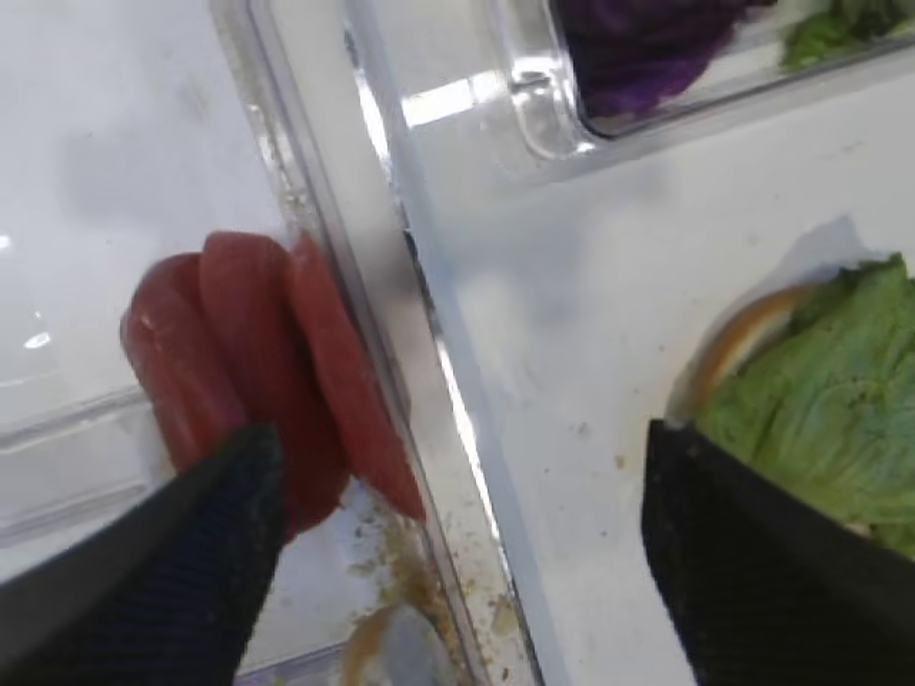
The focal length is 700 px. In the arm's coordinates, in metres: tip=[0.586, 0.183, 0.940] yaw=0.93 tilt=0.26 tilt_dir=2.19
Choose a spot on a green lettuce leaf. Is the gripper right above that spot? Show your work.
Green lettuce leaf: pixel (818, 413)
Going straight down, the gripper lands at: (432, 353)
Error right in the picture ≈ 0.113 m
Error up in the picture ≈ -0.014 m
Picture right, in the arm's axes = (cos(yaw), sin(yaw)) = (cos(0.93), sin(0.93)) = (0.598, 0.802)
Picture up, in the arm's axes = (-sin(yaw), cos(yaw)) = (-0.802, 0.598)
Move = error right × picture right + error up × picture up = 0.113 × (0.598, 0.802) + (-0.014) × (-0.802, 0.598) = (0.079, 0.082) m
Target = tip + move = (0.586, 0.183) + (0.079, 0.082) = (0.665, 0.265) m
Distance to move = √(0.079² + 0.082²) = 0.114 m
Lined up (within 0.02 m)? 0.114 ≥ 0.02, so no
